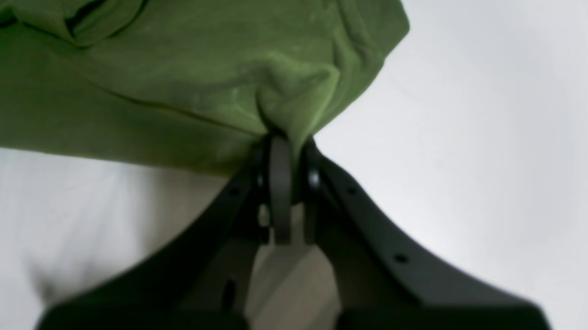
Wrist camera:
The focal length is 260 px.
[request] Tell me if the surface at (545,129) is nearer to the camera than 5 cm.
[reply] no
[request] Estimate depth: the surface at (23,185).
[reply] 12.1 cm
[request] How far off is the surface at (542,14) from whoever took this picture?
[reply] 12.8 cm
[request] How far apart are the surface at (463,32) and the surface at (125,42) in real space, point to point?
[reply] 16.2 cm
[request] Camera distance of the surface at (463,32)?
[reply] 12.8 cm
